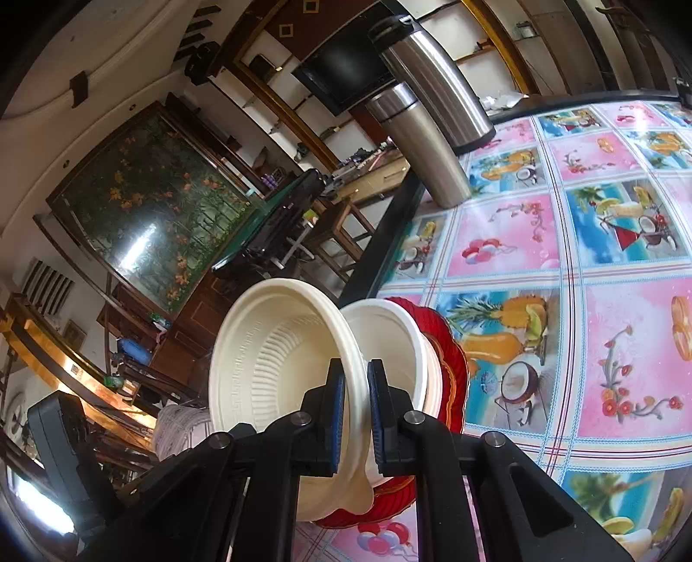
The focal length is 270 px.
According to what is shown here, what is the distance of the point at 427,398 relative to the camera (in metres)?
0.139

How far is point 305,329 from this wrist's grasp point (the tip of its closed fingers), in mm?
60

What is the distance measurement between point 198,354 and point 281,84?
9.509ft

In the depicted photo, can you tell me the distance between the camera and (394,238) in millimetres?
384

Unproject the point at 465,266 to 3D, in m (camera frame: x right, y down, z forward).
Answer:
(0.118, -0.033, 0.262)

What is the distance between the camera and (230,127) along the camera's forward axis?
2.654 meters

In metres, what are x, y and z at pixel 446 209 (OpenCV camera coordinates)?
(0.133, -0.125, 0.349)

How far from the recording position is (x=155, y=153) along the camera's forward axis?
6.818ft

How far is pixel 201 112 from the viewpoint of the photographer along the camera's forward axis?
8.100ft

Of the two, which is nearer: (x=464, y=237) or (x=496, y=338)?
(x=496, y=338)

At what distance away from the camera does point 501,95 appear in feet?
4.552

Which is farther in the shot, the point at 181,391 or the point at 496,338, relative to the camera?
the point at 181,391

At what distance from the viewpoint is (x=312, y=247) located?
1.607 m

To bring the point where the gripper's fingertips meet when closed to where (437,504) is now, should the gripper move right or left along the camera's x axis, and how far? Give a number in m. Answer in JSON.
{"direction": "right", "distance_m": 0.018}

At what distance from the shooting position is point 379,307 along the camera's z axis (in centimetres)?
19.5

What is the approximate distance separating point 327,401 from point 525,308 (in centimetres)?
18.4

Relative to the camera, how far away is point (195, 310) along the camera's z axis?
2367mm

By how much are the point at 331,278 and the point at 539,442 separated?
197.0cm

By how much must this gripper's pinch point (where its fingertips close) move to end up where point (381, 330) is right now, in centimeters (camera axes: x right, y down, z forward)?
(2.0, -1.2, 6.7)

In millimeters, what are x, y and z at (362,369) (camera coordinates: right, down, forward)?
(4, 29, 105)

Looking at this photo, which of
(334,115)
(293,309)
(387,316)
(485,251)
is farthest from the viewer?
(334,115)

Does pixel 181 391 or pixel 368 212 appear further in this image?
pixel 368 212

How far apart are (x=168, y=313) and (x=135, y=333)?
43.1 centimetres

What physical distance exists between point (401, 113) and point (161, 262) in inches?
111.48

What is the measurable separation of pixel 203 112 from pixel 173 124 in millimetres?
498

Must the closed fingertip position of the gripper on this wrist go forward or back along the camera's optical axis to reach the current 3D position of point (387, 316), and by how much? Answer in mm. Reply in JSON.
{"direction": "forward", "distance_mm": 61}

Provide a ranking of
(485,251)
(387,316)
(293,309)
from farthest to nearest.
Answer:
1. (485,251)
2. (387,316)
3. (293,309)
